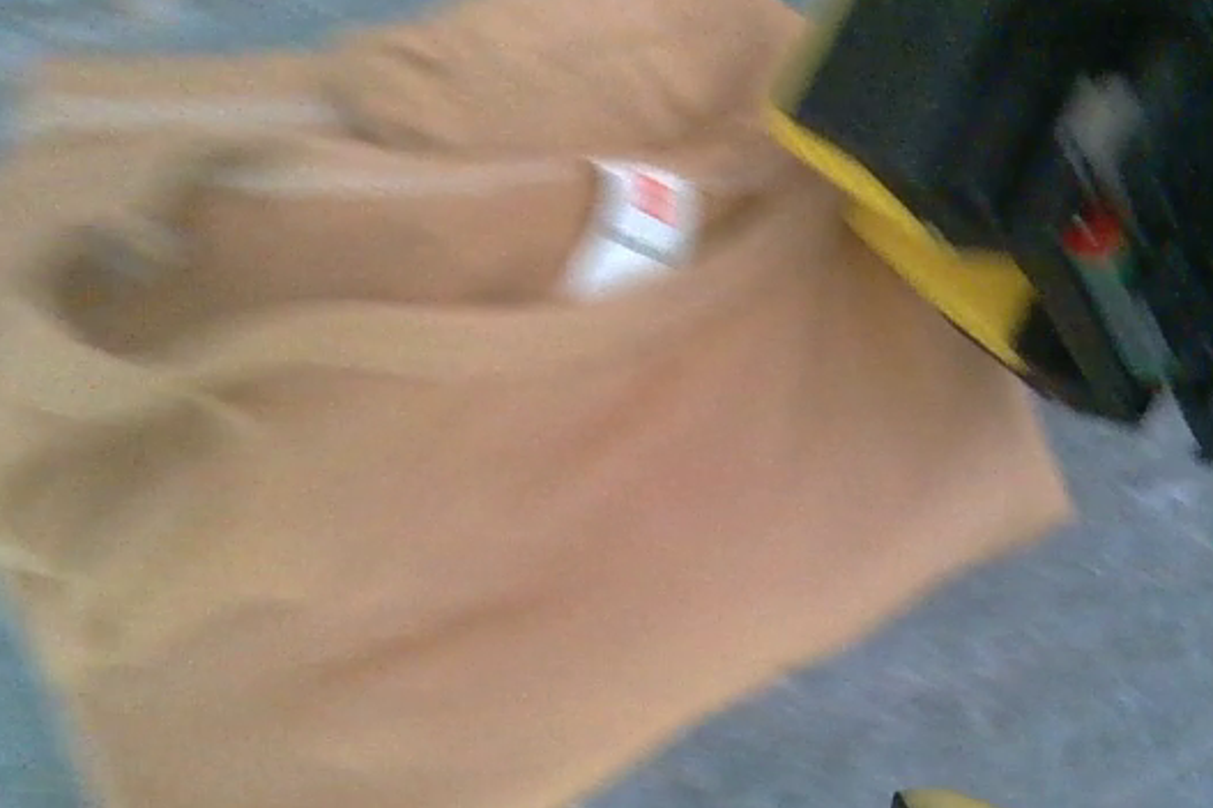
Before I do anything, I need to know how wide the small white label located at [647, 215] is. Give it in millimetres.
24 millimetres.
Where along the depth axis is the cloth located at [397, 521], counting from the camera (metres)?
0.19 metres.
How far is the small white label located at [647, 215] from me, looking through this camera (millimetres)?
212 millimetres.
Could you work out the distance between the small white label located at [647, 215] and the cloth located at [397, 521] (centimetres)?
9 centimetres.
